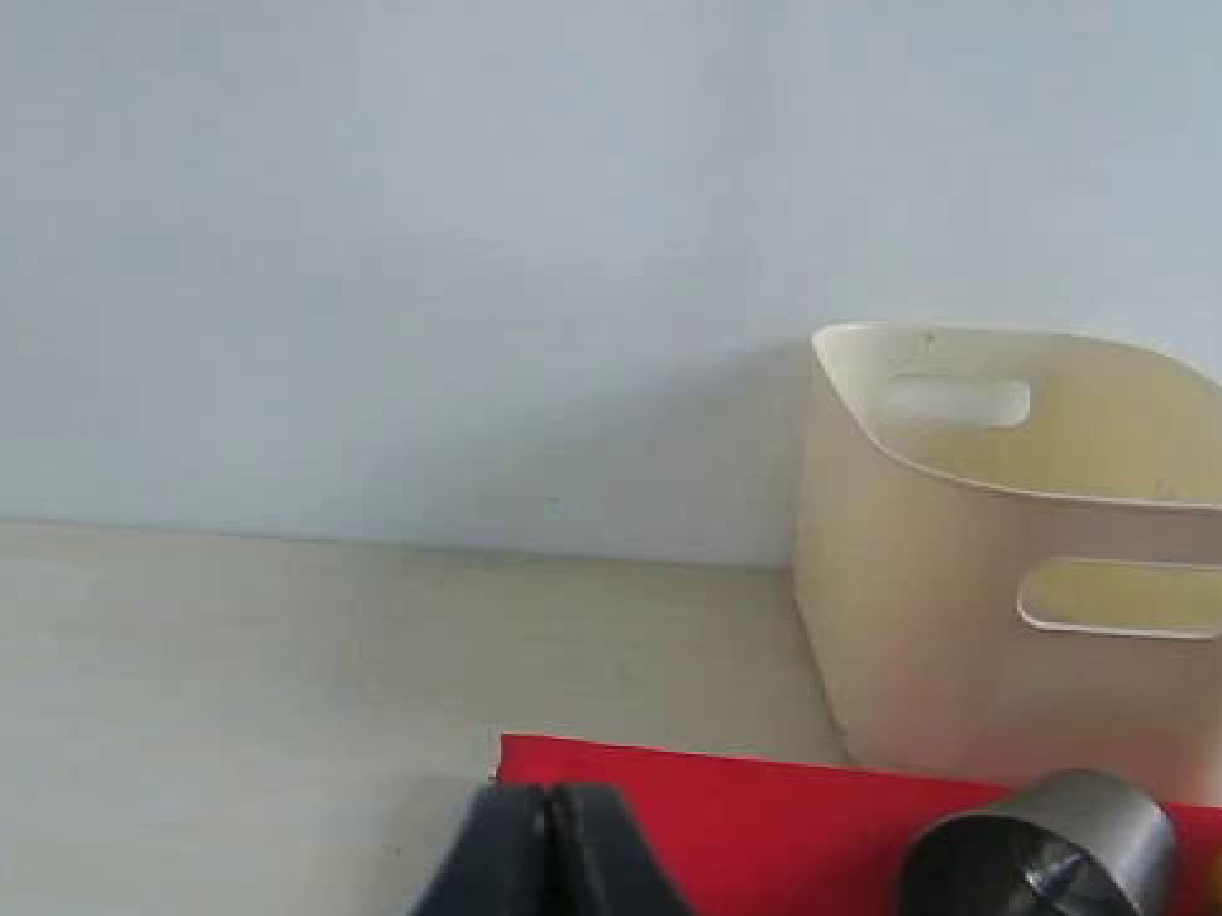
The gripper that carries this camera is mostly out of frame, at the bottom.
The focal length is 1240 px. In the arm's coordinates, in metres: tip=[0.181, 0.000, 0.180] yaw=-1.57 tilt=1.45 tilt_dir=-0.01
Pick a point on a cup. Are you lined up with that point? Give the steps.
Cup: at (1038, 909)
Spot straight below the gripper: below the picture
Offset right in the picture ≈ 0.174 m
Offset up in the picture ≈ 0.218 m
Picture right, in the arm's axes = (cos(yaw), sin(yaw)) = (cos(-1.57), sin(-1.57)) = (0.001, -1.000)
Picture up, in the arm's axes = (-sin(yaw), cos(yaw)) = (1.000, 0.001)
Move = offset right × picture right + offset up × picture up = 0.174 × (0.001, -1.000) + 0.218 × (1.000, 0.001) = (0.218, -0.174) m
Goal = tip + move = (0.181, 0.000) + (0.218, -0.174) = (0.399, -0.174) m
Length of the move = √(0.218² + (-0.174)²) = 0.279 m
Lined up (within 0.02 m)? 0.279 ≥ 0.02, so no
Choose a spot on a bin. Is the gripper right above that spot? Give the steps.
Bin: at (1076, 560)
Spot straight below the gripper: below the picture
Offset right in the picture ≈ 0.189 m
Offset up in the picture ≈ 0.287 m
Picture right, in the arm's axes = (cos(yaw), sin(yaw)) = (cos(-1.57), sin(-1.57)) = (0.001, -1.000)
Picture up, in the arm's axes = (-sin(yaw), cos(yaw)) = (1.000, 0.001)
Move = offset right × picture right + offset up × picture up = 0.189 × (0.001, -1.000) + 0.287 × (1.000, 0.001) = (0.287, -0.189) m
Goal = tip + move = (0.181, 0.000) + (0.287, -0.189) = (0.468, -0.189) m
Length of the move = √(0.287² + (-0.189)²) = 0.344 m
Lined up (within 0.02 m)? 0.344 ≥ 0.02, so no
